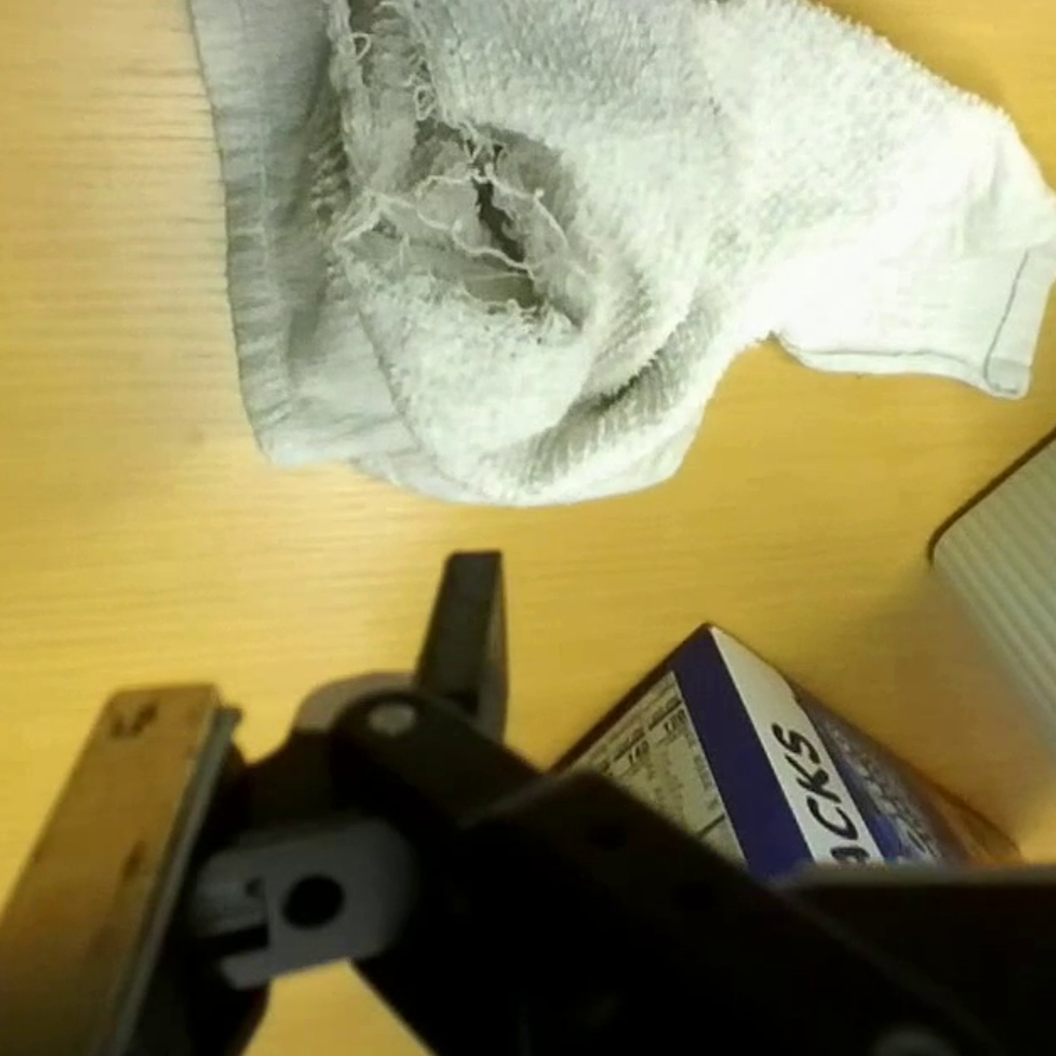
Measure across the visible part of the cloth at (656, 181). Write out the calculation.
Real size ≈ 25.0 cm
Endpoints: (225, 181), (1043, 181)
Apparent size = 1043 − 225 = 818 px
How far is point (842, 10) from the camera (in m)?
0.375
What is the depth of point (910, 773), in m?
0.526
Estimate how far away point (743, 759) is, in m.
0.423
